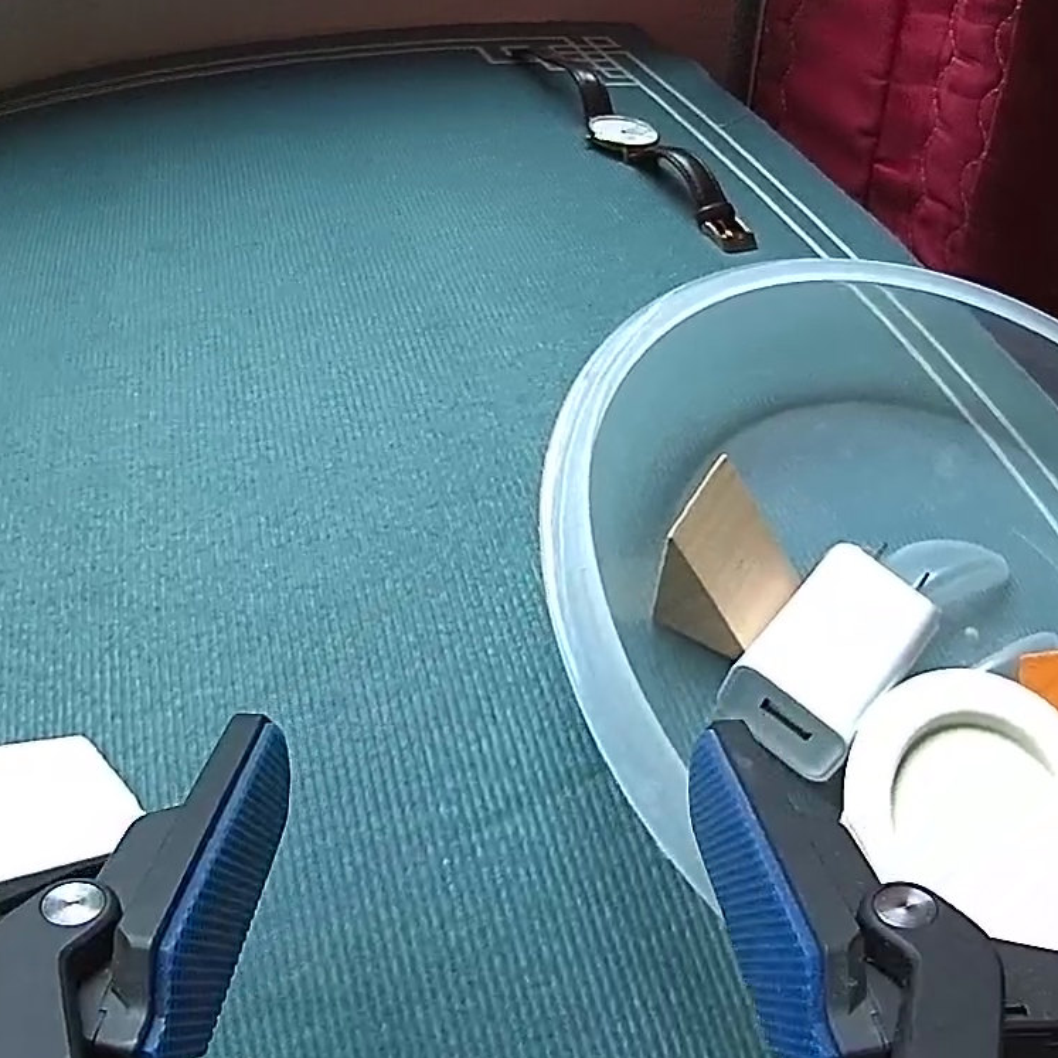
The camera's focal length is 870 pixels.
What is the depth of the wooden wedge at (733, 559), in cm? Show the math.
True span: about 3.3 cm
Edges: (684, 636), (762, 514)
Span in pixels = sqrt((762 - 684)^2 + (636 - 514)^2) = 145 px
Depth = focal length * true span / span in pixels = 870 * 3.3 / 145 = 19.8 cm
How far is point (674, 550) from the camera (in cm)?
17.8
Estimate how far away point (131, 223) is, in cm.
29.5
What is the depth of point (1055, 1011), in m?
0.061
